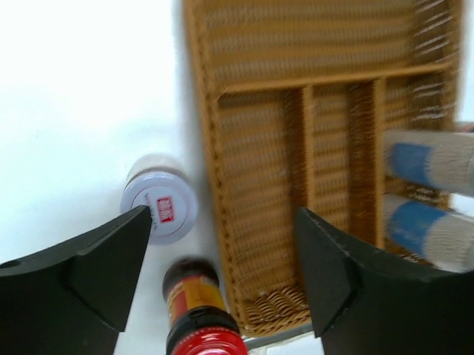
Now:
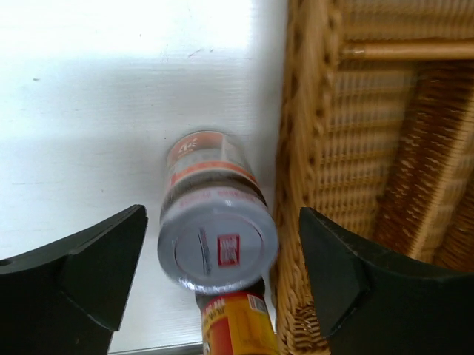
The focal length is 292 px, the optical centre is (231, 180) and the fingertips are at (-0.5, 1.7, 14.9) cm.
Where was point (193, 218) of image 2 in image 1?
[140, 188]
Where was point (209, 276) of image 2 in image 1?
[155, 232]
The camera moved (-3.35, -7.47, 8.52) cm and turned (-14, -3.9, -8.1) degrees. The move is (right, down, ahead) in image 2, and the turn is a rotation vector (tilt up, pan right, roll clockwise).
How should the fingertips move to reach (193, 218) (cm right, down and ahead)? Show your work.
Same point in image 1: (140, 188)
Lens distortion: small
With the camera's turn undone = (140, 188) rotated by (14, 3.9, 8.1) degrees = (164, 105)
Parallax in y = 105 - 218 = -113 px
Pixels from centre = 105 - 180 = -75 px
Depth = (focal length * move down - pixels from centre * move ahead) / parallax = (292 * (-7.47) - (-75) * 8.52) / (-113) = (-2181.24 - (-639)) / (-113) = -1542.24 / (-113) = 13.6 cm
Right of the camera = (x - centre x) * depth / focal length = (193 - 231) * 13.6 / 292 = -1.8 cm
Down from the camera = (y - centre y) * depth / focal length = (218 - 180) * 13.6 / 292 = 1.8 cm
From the fingertips = (right, down, depth) - fingertips = (-1.8, 1.8, 13.6) - (-0.5, 1.7, 14.9) = (-1.3, 0.1, -1.3) cm
Would the fingertips close on that exact spot? yes
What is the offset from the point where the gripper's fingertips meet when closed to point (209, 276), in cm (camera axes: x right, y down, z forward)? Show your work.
Same point in image 1: (155, 232)
Lens distortion: small
With the camera's turn undone = (155, 232) rotated by (14, 3.9, 8.1) degrees = (175, 150)
Parallax in y = 150 - 276 = -126 px
Pixels from centre = 150 - 180 = -30 px
Depth = (focal length * move down - pixels from centre * move ahead) / parallax = (292 * (-7.47) - (-30) * 8.52) / (-126) = (-2181.24 - (-255.6)) / (-126) = -1925.64 / (-126) = 15.3 cm
Right of the camera = (x - centre x) * depth / focal length = (209 - 231) * 15.3 / 292 = -1.2 cm
Down from the camera = (y - centre y) * depth / focal length = (276 - 180) * 15.3 / 292 = 5.0 cm
From the fingertips = (right, down, depth) - fingertips = (-1.2, 5.0, 15.3) - (-0.5, 1.7, 14.9) = (-0.7, 3.3, 0.4) cm
Would the fingertips close on that exact spot? no
